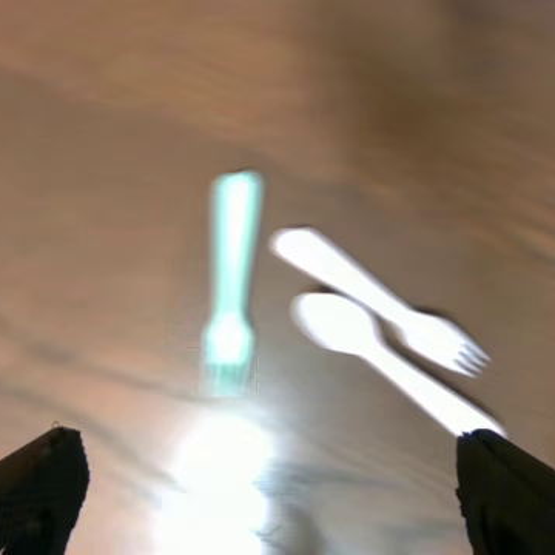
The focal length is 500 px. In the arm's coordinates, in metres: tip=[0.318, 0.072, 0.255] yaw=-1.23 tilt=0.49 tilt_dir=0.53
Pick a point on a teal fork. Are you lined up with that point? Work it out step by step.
Teal fork: pixel (238, 187)
Where the gripper would land: (300, 336)
Offset right in the image: about -0.045 m
Offset up in the image: about 0.107 m
Image right, in the arm's axes = (cos(yaw), sin(yaw)) = (cos(-1.23), sin(-1.23)) = (0.334, -0.942)
Image up, in the arm's axes = (-sin(yaw), cos(yaw)) = (0.942, 0.334)
Move = offset right * image right + offset up * image up = -0.045 * (0.334, -0.942) + 0.107 * (0.942, 0.334) = (0.086, 0.078) m
New position = tip + move = (0.318, 0.072) + (0.086, 0.078) = (0.404, 0.150) m
Length of the move = sqrt(0.086^2 + 0.078^2) = 0.116 m
Lined up (within 0.02 m)? 0.116 >= 0.02, so no
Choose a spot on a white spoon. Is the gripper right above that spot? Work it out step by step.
White spoon: pixel (333, 321)
Where the gripper would land: (300, 336)
Offset right in the image: about 0.024 m
Offset up in the image: about 0.012 m
Image right, in the arm's axes = (cos(yaw), sin(yaw)) = (cos(-1.23), sin(-1.23)) = (0.334, -0.942)
Image up, in the arm's axes = (-sin(yaw), cos(yaw)) = (0.942, 0.334)
Move = offset right * image right + offset up * image up = 0.024 * (0.334, -0.942) + 0.012 * (0.942, 0.334) = (0.019, -0.019) m
New position = tip + move = (0.318, 0.072) + (0.019, -0.019) = (0.337, 0.053) m
Length of the move = sqrt(0.019^2 + (-0.019)^2) = 0.027 m
Lined up (within 0.02 m)? 0.027 >= 0.02, so no
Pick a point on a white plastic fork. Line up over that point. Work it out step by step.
White plastic fork: pixel (433, 336)
Where the gripper would land: (300, 336)
Offset right in the image: about 0.094 m
Offset up in the image: about 0.002 m
Image right, in the arm's axes = (cos(yaw), sin(yaw)) = (cos(-1.23), sin(-1.23)) = (0.334, -0.942)
Image up, in the arm's axes = (-sin(yaw), cos(yaw)) = (0.942, 0.334)
Move = offset right * image right + offset up * image up = 0.094 * (0.334, -0.942) + 0.002 * (0.942, 0.334) = (0.033, -0.088) m
New position = tip + move = (0.318, 0.072) + (0.033, -0.088) = (0.351, -0.016) m
Length of the move = sqrt(0.033^2 + (-0.088)^2) = 0.094 m
Lined up to begin with (within 0.02 m)? 0.094 >= 0.02, so no
